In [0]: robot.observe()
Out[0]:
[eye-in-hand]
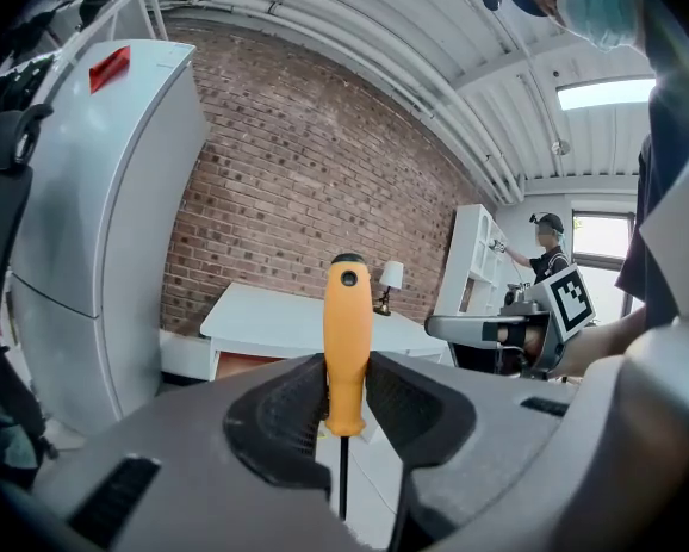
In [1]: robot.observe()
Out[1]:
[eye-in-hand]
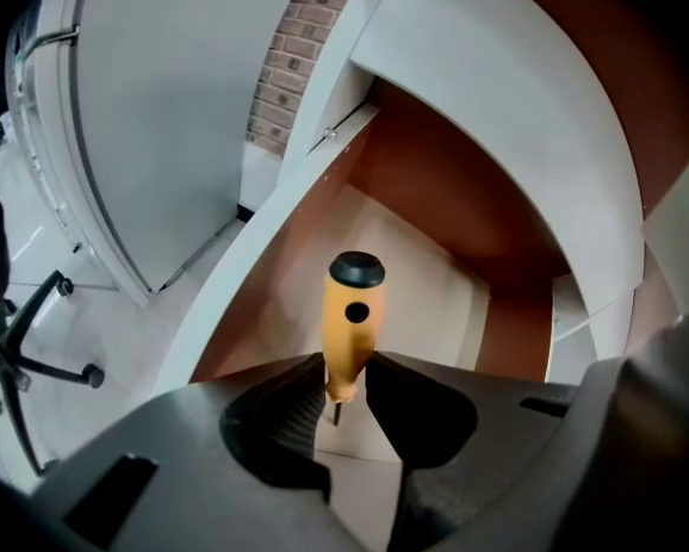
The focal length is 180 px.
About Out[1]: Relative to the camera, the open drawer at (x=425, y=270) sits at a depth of 8.6 inches.
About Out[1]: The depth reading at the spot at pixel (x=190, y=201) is 16.7 inches.
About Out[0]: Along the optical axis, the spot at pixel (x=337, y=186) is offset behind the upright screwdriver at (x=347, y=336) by 39.9 inches.
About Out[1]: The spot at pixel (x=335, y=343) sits 3.6 inches from the camera.
